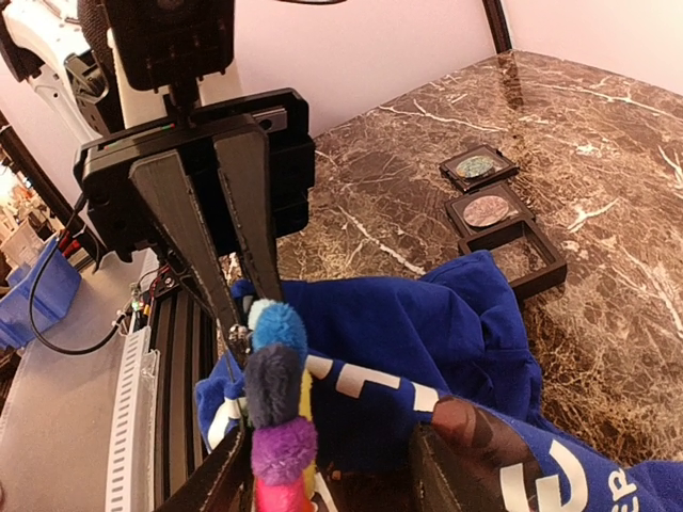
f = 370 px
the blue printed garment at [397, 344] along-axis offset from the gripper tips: 0.063 metres.
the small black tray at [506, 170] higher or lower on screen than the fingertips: Higher.
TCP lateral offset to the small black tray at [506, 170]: Right: 0.184 metres.
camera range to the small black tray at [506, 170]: 0.353 metres.
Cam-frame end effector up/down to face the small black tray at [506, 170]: Up.
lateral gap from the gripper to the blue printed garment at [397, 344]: Right: 0.028 metres.
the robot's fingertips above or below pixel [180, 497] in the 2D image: Above.
